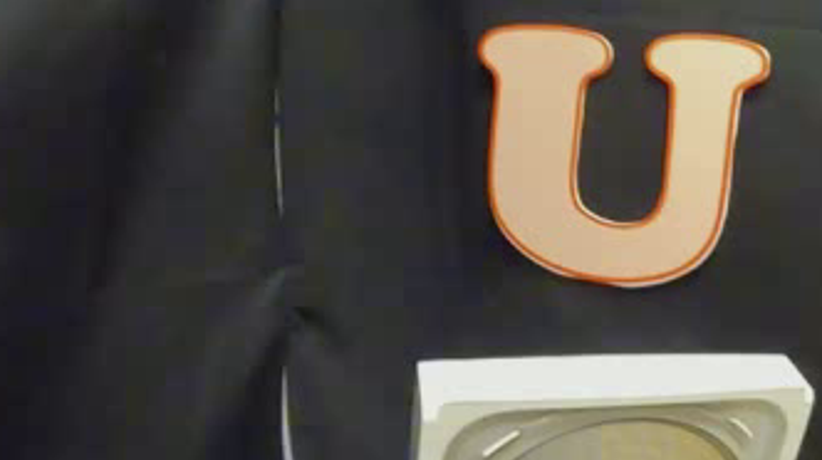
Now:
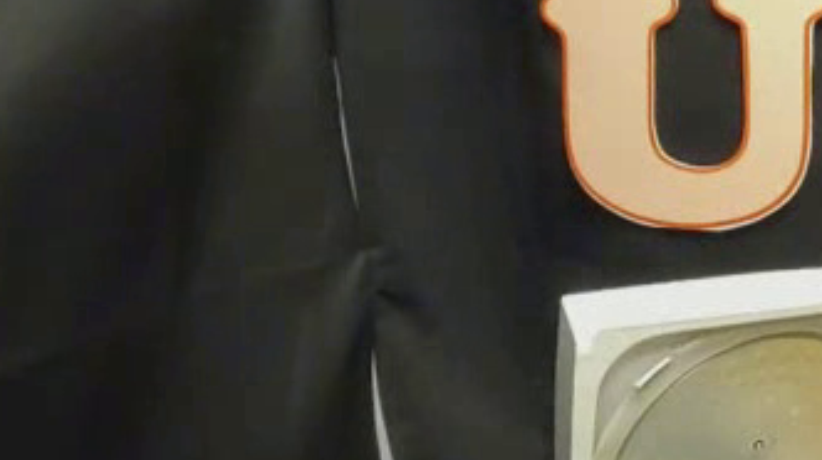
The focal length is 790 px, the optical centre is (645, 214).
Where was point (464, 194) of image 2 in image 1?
[384, 224]
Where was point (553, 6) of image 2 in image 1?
[491, 47]
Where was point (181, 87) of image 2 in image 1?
[118, 96]
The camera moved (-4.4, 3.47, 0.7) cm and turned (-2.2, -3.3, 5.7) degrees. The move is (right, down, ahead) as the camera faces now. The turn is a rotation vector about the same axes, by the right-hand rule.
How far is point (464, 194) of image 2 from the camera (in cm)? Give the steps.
In image 1: (384, 224)
Lens distortion: too large to triangulate
Depth ≈ 94.9 cm
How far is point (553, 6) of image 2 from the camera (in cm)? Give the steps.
In image 1: (491, 47)
Lens distortion: too large to triangulate
Depth ≈ 89.4 cm
